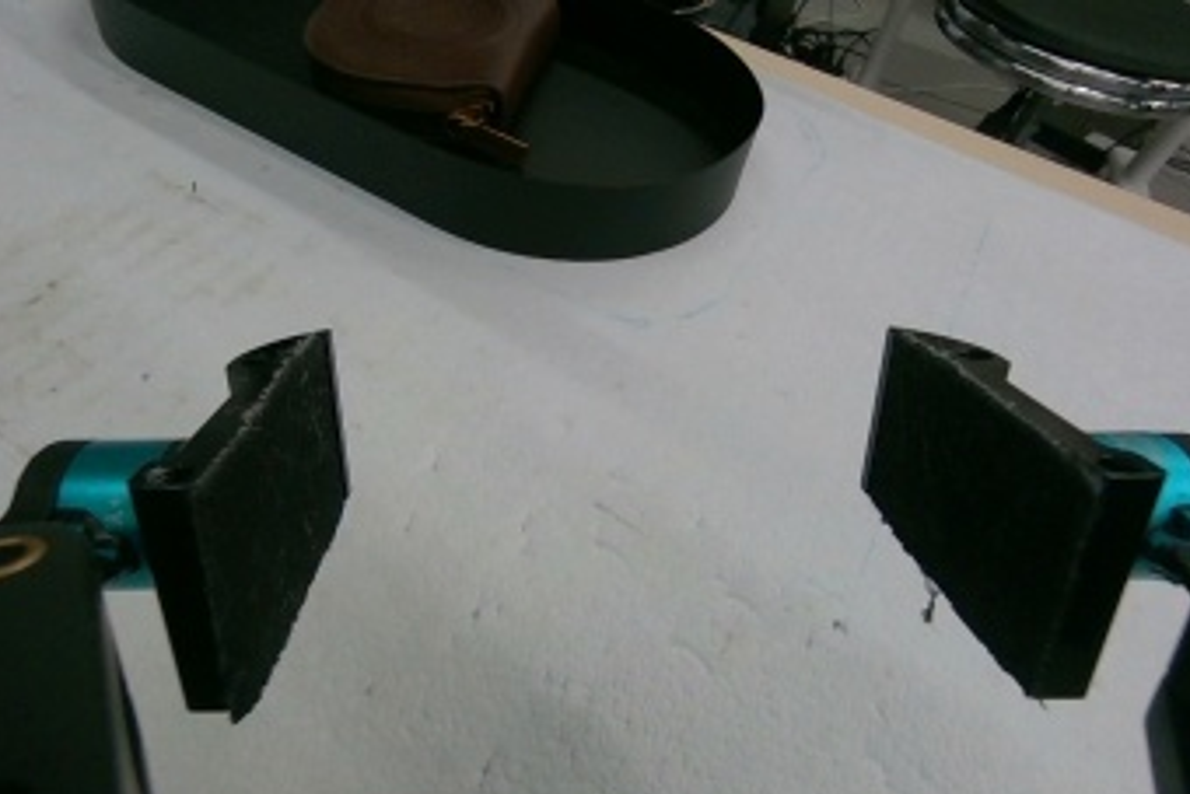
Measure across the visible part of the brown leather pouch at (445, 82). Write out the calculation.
Real span ~ 7.4 cm
Endpoints: (323, 82), (530, 82)
Apparent span = 530 - 323 = 207 px
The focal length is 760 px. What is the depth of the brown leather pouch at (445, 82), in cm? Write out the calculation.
Depth = focal length * real span / apparent span = 760 * 7.4 / 207 = 27.2 cm
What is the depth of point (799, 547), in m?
0.191
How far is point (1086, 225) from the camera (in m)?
0.313
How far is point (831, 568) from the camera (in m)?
0.188
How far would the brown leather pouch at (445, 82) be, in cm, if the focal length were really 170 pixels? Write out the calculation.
Depth = focal length * real span / apparent span = 170 * 7.4 / 207 = 6.1 cm
